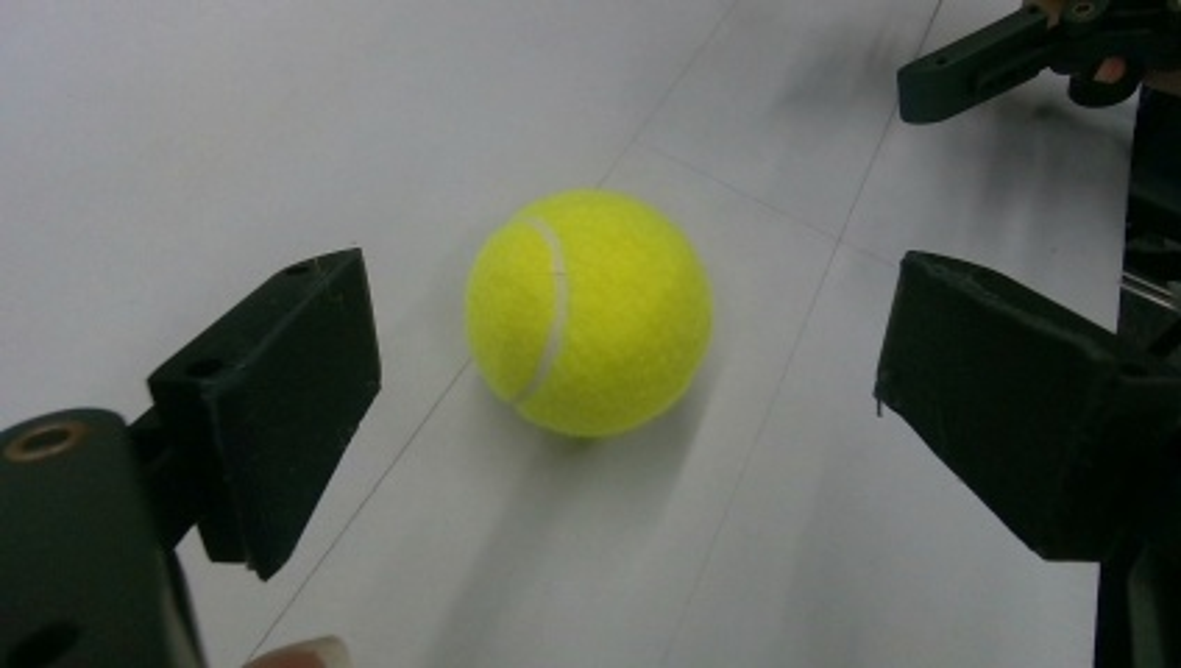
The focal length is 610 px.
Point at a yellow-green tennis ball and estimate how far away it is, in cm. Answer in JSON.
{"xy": [589, 285], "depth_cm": 13.9}
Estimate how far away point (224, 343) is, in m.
0.070
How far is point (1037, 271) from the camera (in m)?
0.244
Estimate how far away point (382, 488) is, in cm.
17.1
